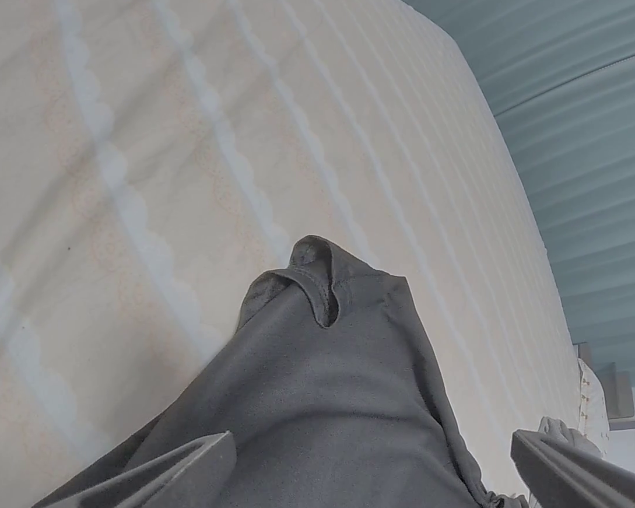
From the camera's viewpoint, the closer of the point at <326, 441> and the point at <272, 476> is the point at <272, 476>.
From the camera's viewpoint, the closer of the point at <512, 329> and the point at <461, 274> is the point at <461, 274>.
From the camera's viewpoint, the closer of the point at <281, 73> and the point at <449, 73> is the point at <281, 73>.
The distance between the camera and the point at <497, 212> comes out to 58.2 cm.
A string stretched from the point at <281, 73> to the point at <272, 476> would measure 30.7 cm.
